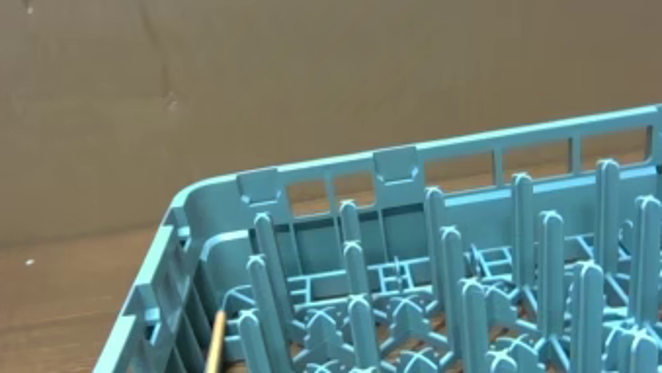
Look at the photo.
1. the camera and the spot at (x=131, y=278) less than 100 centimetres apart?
yep
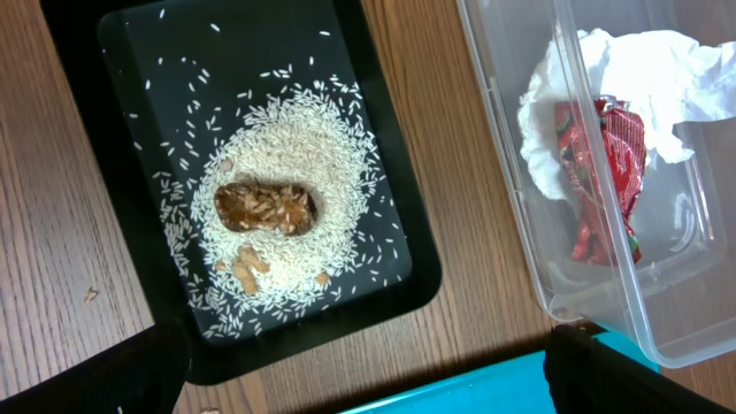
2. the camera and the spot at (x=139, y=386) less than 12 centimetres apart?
yep
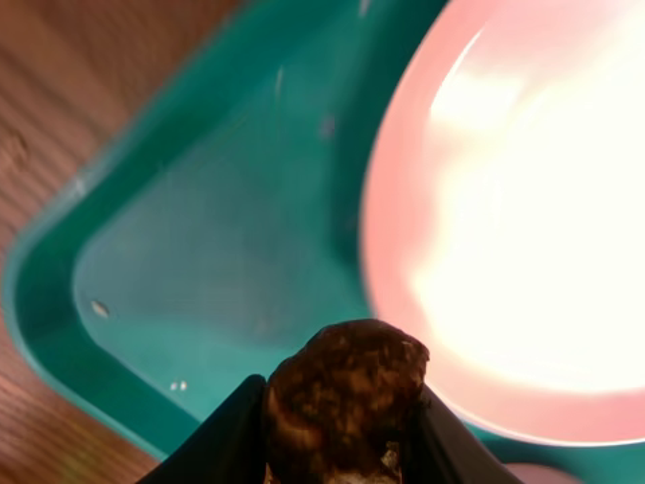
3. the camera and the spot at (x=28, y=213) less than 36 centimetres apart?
yep
